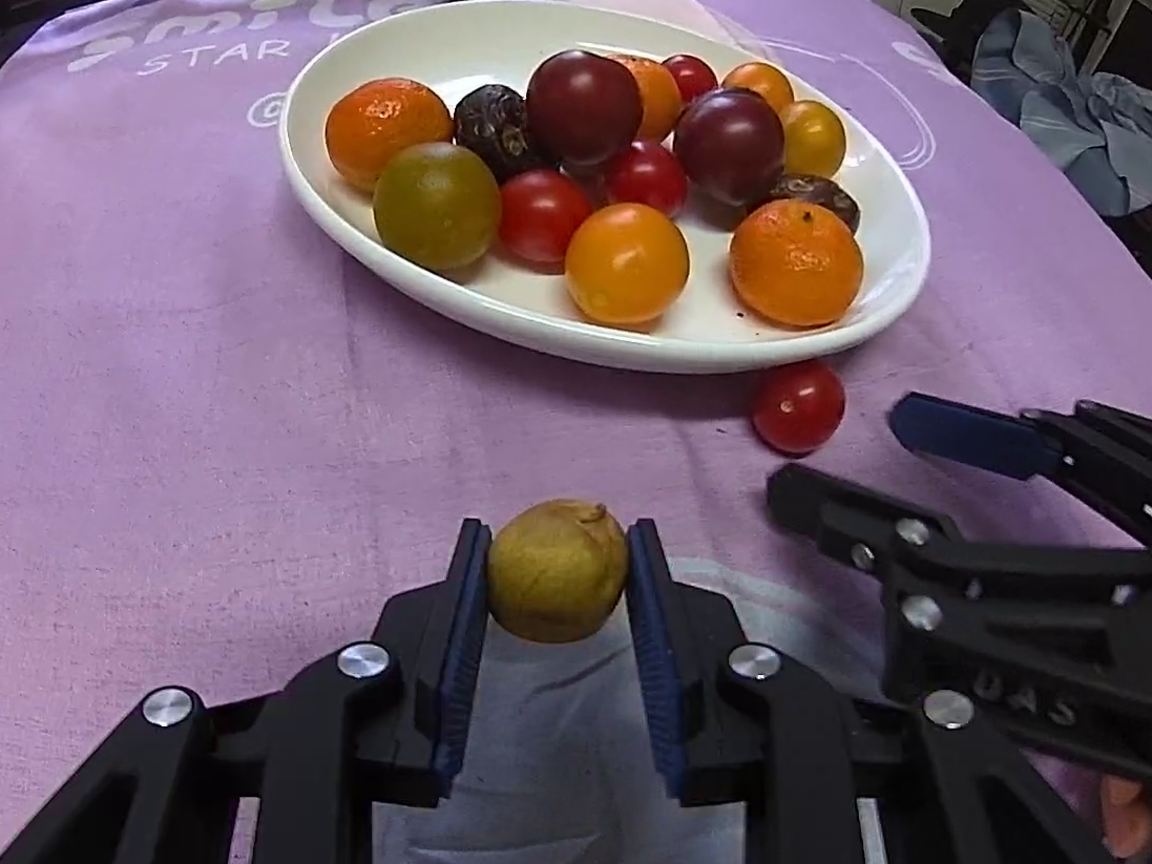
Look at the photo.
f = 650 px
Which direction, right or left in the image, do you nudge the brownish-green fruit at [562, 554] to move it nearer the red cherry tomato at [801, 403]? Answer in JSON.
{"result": "right"}

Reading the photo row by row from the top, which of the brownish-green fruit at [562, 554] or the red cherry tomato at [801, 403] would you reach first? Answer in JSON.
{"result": "the red cherry tomato"}

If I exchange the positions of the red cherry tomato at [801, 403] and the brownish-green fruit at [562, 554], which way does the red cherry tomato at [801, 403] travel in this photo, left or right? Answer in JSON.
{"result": "left"}

